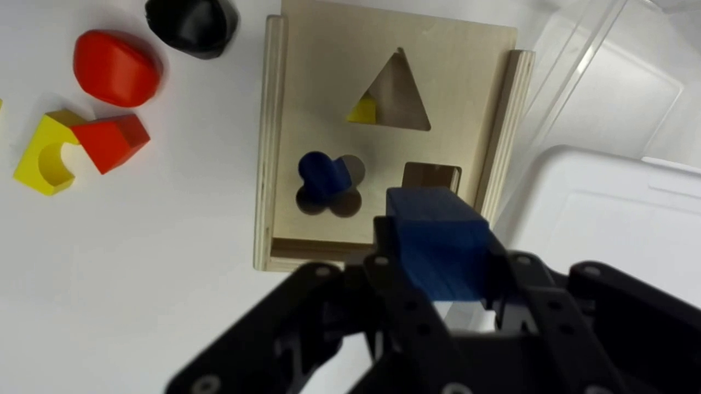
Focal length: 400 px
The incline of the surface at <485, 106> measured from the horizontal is 1°.
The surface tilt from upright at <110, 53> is 83°.
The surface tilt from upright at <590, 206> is 87°.
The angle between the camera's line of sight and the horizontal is 69°.
